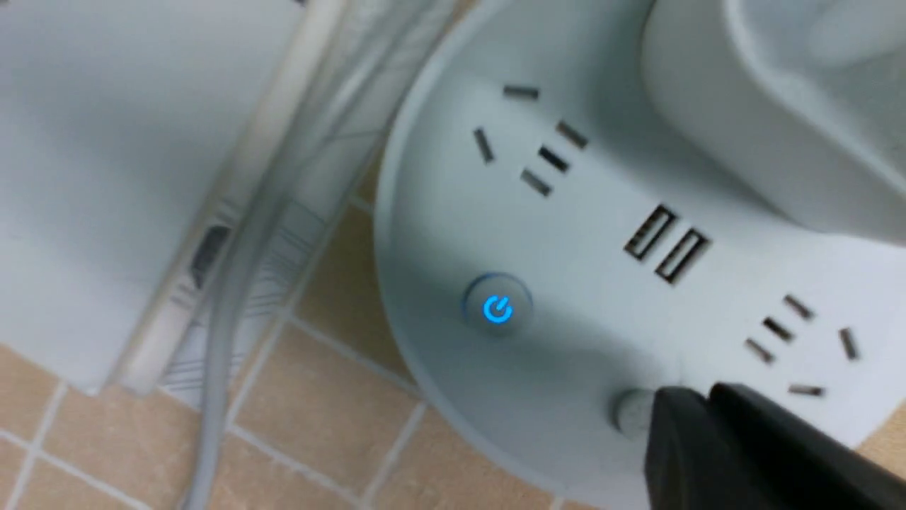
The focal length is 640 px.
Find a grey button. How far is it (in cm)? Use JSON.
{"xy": [628, 411], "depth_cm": 15.5}
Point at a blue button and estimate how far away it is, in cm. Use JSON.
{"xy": [497, 309], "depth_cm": 15.3}
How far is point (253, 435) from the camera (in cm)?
19.3
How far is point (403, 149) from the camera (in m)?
0.149
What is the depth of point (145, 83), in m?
0.143
